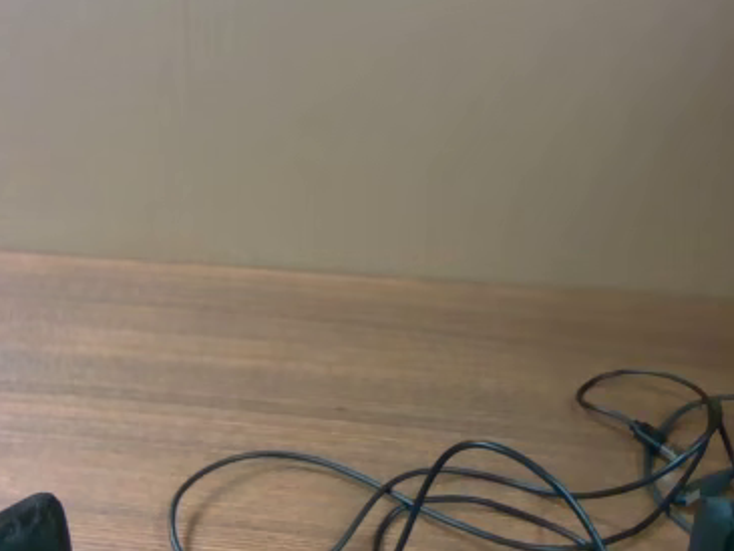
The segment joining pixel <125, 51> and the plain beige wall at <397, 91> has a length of 23.8 centimetres.
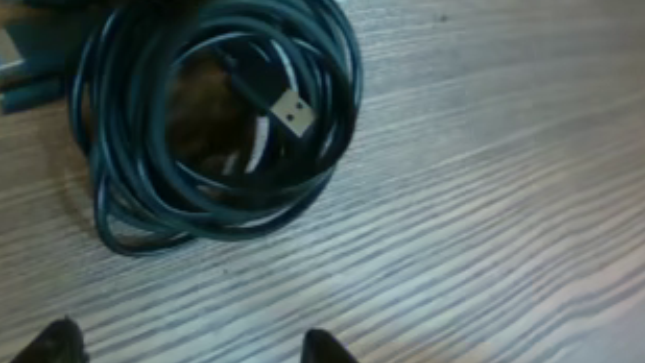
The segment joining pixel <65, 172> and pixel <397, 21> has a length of 14.5 centimetres.
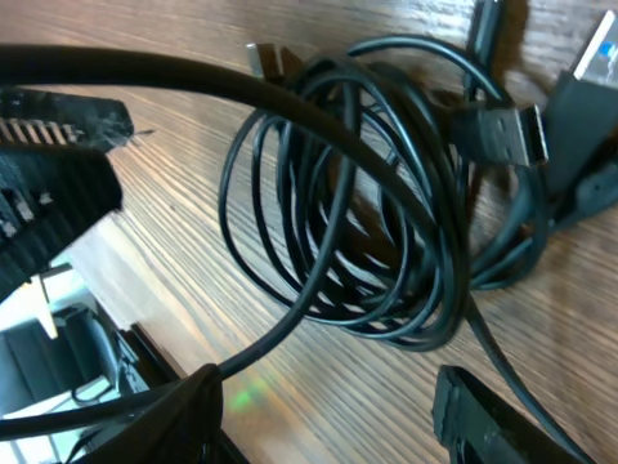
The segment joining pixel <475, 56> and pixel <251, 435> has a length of 30.5 centimetres.
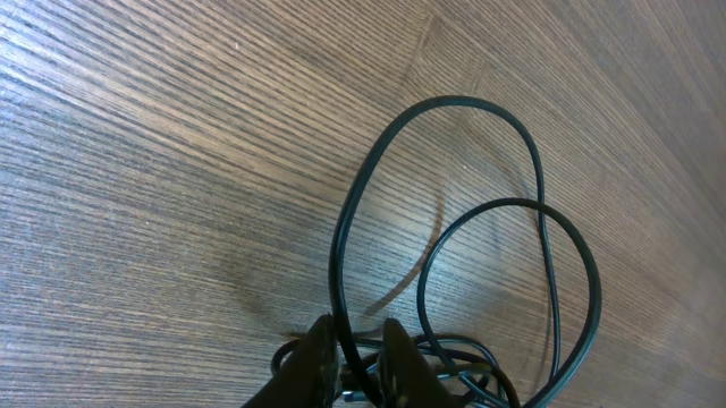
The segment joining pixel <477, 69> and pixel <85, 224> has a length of 17.0 centimetres.
